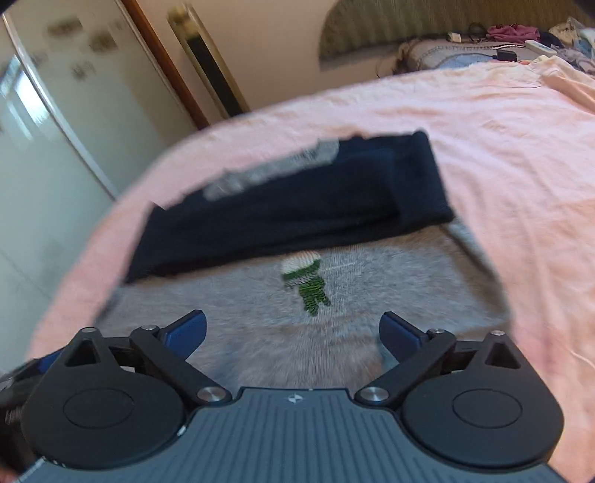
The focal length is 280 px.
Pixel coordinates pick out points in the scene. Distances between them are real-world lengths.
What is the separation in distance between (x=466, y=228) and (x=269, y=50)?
1.29 m

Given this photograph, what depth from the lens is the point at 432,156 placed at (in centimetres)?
24.2

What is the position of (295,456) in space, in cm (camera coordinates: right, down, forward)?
(0.0, 3.7, 4.0)

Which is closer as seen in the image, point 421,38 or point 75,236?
point 75,236

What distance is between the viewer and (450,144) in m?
0.26

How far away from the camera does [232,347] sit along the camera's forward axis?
200mm

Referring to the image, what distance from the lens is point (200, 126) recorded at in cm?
139.9

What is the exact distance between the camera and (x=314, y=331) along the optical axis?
0.18 m

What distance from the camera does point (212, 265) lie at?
27.4 centimetres

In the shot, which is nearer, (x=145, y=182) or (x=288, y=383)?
(x=288, y=383)

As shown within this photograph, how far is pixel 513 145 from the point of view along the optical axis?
0.708 feet

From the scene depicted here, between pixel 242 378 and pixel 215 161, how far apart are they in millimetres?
424

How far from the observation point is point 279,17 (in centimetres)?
92.1

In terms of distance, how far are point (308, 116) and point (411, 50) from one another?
0.74 meters

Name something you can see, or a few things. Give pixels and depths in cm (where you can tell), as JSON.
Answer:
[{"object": "navy band", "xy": [297, 211]}, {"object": "bed", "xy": [501, 148], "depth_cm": 22.1}]

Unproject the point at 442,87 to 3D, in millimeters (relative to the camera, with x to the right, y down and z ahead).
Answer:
(262, -284, 375)

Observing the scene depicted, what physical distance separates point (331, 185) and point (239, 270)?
4.70 inches

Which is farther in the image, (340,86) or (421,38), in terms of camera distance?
(340,86)
